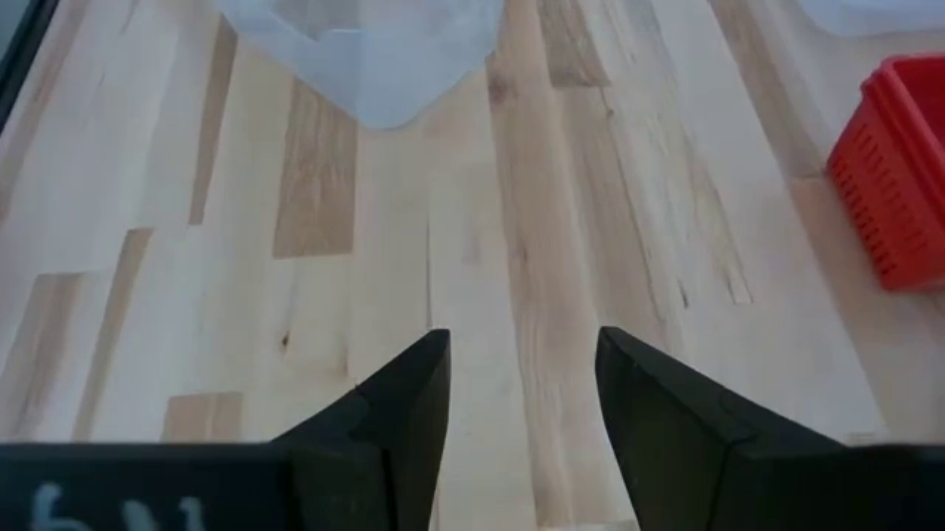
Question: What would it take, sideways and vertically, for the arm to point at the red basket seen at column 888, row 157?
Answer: right: 19.5 cm, up: 2.6 cm

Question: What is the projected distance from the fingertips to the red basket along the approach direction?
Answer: around 15.0 cm

